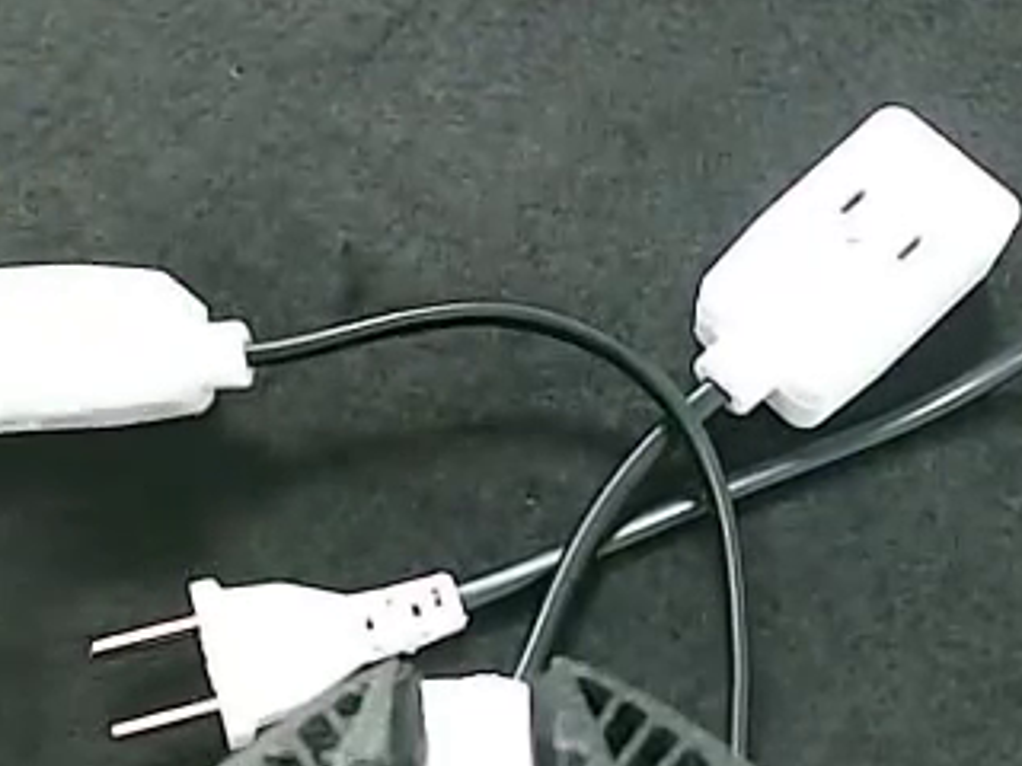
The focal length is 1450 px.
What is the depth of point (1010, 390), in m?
0.243
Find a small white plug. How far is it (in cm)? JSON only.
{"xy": [279, 646], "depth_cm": 20.5}
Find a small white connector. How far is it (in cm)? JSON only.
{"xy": [46, 346], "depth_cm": 19.5}
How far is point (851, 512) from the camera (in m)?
0.232
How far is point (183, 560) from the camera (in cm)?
22.0
